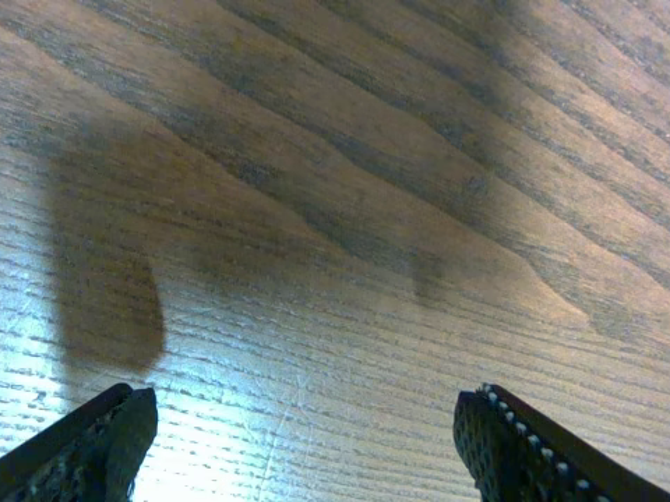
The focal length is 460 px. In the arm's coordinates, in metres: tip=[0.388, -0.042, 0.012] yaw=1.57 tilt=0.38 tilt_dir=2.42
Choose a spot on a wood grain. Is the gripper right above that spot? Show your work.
Wood grain: pixel (303, 211)
Where the gripper would land: (284, 369)
Gap right in the picture ≈ 0.004 m
Gap up in the picture ≈ 0.040 m
Picture right, in the arm's axes = (cos(yaw), sin(yaw)) = (cos(1.57), sin(1.57)) = (0.001, 1.000)
Picture up, in the arm's axes = (-sin(yaw), cos(yaw)) = (-1.000, 0.001)
Move = gap right × picture right + gap up × picture up = 0.004 × (0.001, 1.000) + 0.040 × (-1.000, 0.001) = (-0.040, 0.004) m
New position = tip + move = (0.388, -0.042) + (-0.040, 0.004) = (0.348, -0.038) m
Distance to move = √((-0.040)² + 0.004²) = 0.040 m
Lined up (within 0.02 m)? 0.040 ≥ 0.02, so no
